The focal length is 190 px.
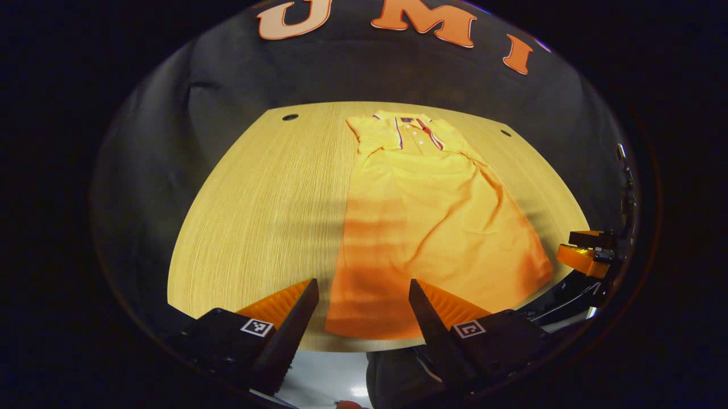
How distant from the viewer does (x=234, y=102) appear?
0.449 m

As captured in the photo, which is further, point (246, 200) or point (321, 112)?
point (321, 112)

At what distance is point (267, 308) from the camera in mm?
87

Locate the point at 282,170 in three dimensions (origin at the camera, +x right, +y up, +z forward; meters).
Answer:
(-0.155, 0.084, 0.318)

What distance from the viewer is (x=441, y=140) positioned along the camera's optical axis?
1.306ft

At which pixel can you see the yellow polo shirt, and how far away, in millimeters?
(432, 227), 247 millimeters

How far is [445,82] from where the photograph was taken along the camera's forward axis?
488 mm

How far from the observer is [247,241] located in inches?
8.64

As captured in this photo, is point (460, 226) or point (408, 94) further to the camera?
point (408, 94)

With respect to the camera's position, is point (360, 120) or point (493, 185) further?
point (360, 120)

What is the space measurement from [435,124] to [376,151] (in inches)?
10.88

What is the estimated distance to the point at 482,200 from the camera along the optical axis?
0.278m

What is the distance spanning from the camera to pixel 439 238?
235 mm

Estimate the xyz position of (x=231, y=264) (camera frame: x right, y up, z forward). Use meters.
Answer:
(-0.186, -0.090, 0.195)

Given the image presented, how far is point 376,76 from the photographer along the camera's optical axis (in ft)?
1.624

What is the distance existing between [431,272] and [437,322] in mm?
139

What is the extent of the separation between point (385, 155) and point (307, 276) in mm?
280

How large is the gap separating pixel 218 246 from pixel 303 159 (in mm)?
244
